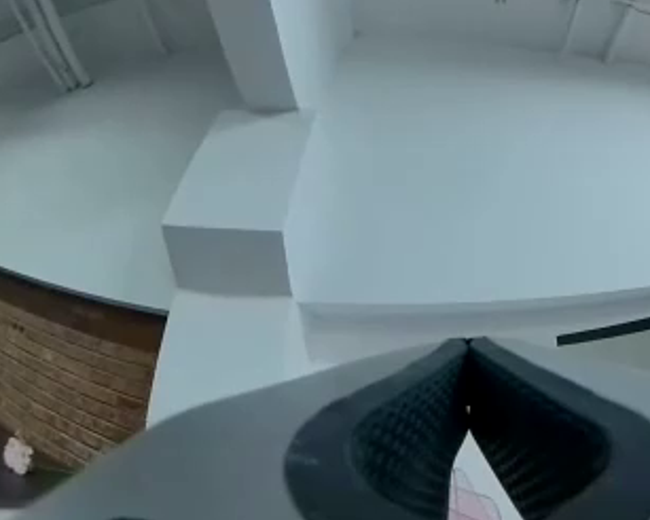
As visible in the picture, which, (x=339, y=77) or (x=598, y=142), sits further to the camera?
(x=339, y=77)

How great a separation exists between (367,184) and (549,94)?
1.107 metres

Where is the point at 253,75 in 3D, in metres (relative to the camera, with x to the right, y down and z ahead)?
(-0.296, -0.629, 1.071)

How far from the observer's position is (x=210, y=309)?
106.4cm

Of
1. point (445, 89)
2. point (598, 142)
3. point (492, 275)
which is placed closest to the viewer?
point (492, 275)

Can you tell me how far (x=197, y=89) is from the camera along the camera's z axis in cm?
178.4

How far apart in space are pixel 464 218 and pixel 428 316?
35.2cm

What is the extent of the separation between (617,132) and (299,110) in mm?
1478

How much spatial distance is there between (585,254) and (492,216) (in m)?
0.356

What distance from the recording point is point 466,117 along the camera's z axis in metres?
1.216

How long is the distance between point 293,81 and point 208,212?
0.536 m

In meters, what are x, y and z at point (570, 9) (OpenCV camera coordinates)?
(1.268, -1.405, 1.046)

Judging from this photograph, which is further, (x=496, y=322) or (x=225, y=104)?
(x=225, y=104)

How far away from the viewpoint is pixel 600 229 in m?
0.840

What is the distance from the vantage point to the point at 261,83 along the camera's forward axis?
3.608 ft

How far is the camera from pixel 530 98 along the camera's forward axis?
3.932 feet

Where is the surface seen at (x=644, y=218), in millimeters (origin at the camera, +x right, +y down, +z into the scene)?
(1171, -93, 792)

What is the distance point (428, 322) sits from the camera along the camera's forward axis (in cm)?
105.0

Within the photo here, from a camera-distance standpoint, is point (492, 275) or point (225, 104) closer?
point (492, 275)

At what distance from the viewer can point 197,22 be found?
6.132 ft

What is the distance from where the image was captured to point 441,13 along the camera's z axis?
143.1 centimetres

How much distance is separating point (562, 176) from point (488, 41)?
1.169 m

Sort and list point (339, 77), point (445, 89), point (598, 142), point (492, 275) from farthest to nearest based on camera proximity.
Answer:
point (339, 77) > point (445, 89) > point (598, 142) > point (492, 275)
